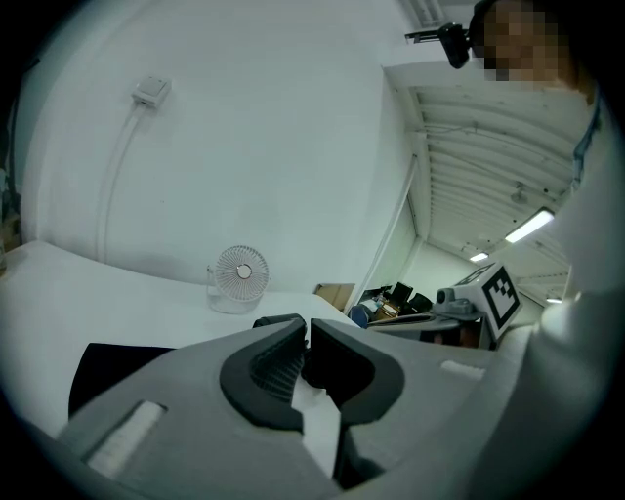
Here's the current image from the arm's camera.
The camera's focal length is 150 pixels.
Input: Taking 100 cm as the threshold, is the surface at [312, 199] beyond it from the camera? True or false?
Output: false
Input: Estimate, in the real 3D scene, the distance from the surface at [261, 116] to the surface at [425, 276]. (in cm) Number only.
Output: 509.2
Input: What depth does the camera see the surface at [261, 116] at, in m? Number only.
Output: 0.398
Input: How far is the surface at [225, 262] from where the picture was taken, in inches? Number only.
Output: 12.9
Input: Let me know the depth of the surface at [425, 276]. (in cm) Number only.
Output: 372.5
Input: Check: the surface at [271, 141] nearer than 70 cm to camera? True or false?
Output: true
